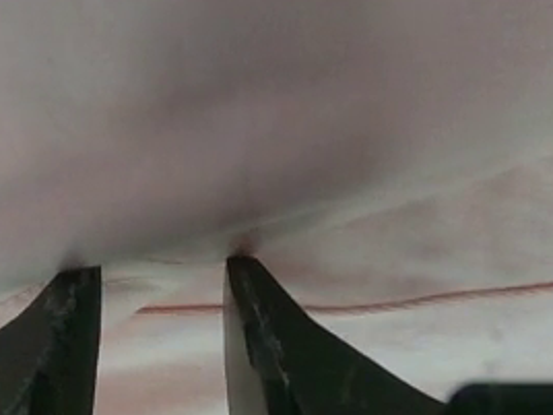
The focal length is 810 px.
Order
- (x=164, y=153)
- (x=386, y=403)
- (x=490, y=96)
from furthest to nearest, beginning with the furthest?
1. (x=164, y=153)
2. (x=490, y=96)
3. (x=386, y=403)

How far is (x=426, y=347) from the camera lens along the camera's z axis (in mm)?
155

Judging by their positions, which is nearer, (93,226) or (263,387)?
(263,387)

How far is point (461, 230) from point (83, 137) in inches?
2.60

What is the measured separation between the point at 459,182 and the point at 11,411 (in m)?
0.079

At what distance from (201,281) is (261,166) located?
34 mm

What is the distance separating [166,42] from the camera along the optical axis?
0.124m

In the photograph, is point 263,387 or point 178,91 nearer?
point 263,387

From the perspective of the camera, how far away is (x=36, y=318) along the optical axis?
0.108 metres

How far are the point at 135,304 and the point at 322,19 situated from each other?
7.6 cm

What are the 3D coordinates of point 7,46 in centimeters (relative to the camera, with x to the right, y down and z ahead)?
(-4.5, -2.7, 13.1)

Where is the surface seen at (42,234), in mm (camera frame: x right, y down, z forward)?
(-45, 5, 152)

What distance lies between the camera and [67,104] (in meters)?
0.136

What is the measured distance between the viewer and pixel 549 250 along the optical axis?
0.444 feet

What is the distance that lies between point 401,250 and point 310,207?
0.062 feet

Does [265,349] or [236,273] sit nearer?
[265,349]

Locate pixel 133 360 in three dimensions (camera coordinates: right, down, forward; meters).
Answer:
(-0.032, 0.034, 0.179)

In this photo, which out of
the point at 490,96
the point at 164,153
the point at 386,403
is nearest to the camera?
the point at 386,403

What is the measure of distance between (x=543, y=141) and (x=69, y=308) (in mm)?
71

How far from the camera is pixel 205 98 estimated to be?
12.9 cm

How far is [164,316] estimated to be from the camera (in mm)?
167

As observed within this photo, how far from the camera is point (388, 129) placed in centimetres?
12.2

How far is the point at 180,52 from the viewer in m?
0.125
